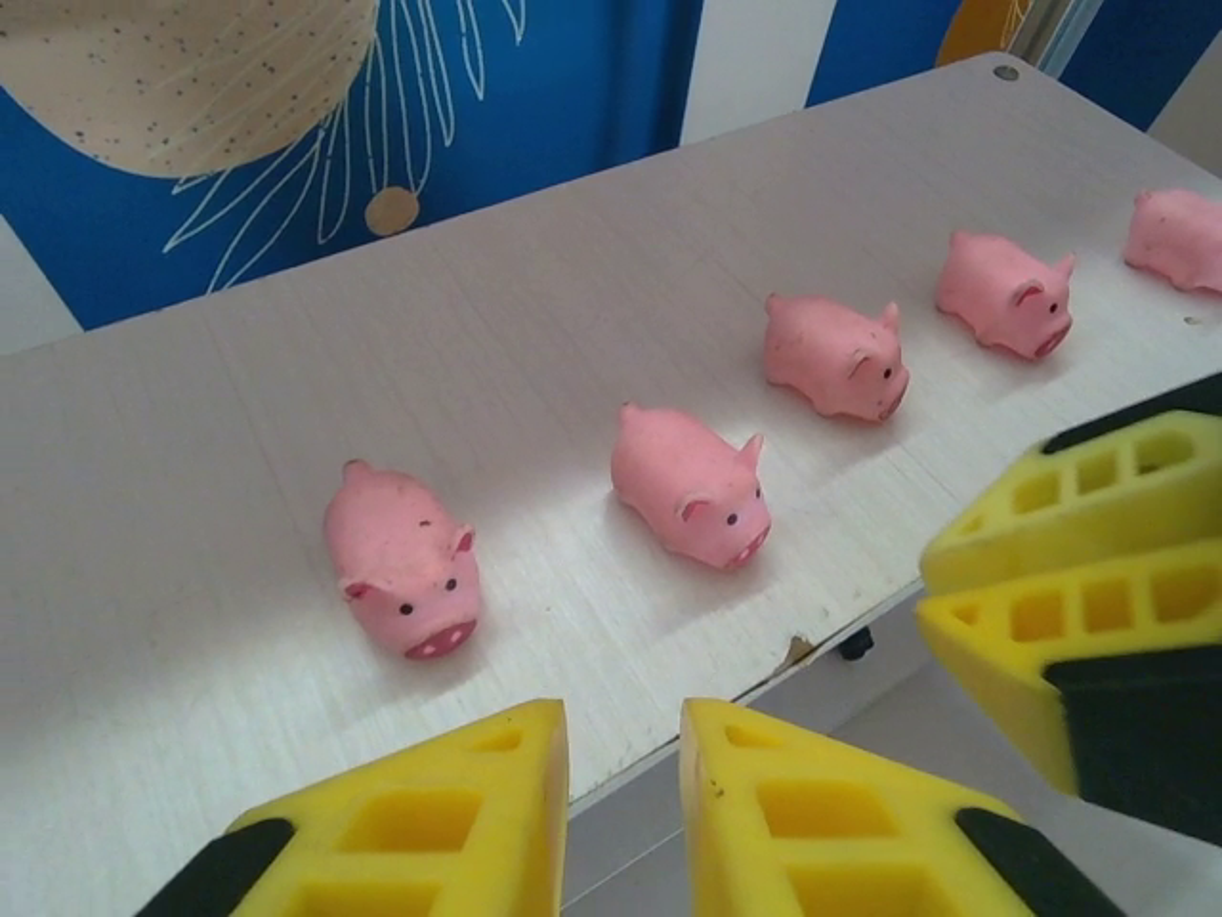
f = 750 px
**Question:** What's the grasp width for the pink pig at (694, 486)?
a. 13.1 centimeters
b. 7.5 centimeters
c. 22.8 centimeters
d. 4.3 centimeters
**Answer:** d. 4.3 centimeters

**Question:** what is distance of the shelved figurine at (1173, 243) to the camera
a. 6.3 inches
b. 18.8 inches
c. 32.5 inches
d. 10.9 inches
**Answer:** d. 10.9 inches

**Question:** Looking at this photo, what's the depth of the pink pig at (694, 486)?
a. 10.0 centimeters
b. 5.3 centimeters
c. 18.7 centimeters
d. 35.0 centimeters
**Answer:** c. 18.7 centimeters

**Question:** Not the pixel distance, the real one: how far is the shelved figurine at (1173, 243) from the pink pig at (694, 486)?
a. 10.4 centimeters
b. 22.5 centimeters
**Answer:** b. 22.5 centimeters

